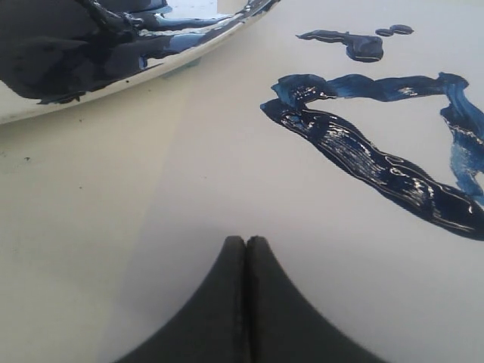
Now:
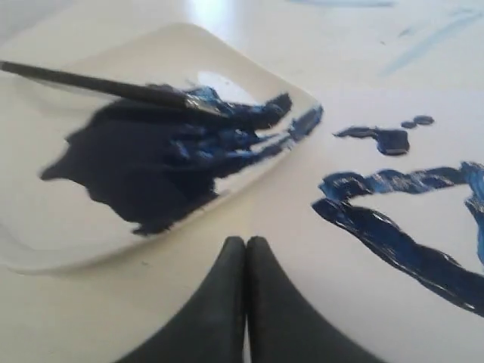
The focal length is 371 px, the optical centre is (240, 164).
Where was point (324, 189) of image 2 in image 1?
[277, 90]
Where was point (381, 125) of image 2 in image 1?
[353, 31]
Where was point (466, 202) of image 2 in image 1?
[442, 112]
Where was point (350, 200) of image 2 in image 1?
[308, 104]
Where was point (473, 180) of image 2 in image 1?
[452, 91]
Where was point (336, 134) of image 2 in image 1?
[300, 36]
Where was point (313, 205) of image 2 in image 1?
[262, 105]
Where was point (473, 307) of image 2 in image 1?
[441, 222]
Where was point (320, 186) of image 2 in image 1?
[273, 86]
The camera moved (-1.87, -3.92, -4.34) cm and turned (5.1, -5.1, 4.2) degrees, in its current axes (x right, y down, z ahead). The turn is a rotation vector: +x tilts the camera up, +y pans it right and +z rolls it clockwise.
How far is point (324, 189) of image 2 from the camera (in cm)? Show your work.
Match in image 1: (277, 90)
Lens distortion: small
With the camera's turn undone = (277, 90) rotated by (-5.1, 5.1, -4.2) degrees = (306, 119)
Parallax in y = 119 - 189 = -70 px
Pixels from centre = 119 - 164 = -45 px
Depth = (focal length * move down - pixels from centre * move ahead) / parallax = (371 * (-3.92) - (-45) * (-4.34)) / (-70) = (-1454.32 - 195.3) / (-70) = -1649.62 / (-70) = 23.6 cm
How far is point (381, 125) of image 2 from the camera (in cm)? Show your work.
Match in image 1: (353, 31)
Lens distortion: small
With the camera's turn undone = (353, 31) rotated by (-5.1, 5.1, -4.2) degrees = (377, 55)
Parallax in y = 55 - 125 = -70 px
Pixels from centre = 55 - 164 = -109 px
Depth = (focal length * move down - pixels from centre * move ahead) / parallax = (371 * (-3.92) - (-109) * (-4.34)) / (-70) = (-1454.32 - 473.06) / (-70) = -1927.38 / (-70) = 27.5 cm
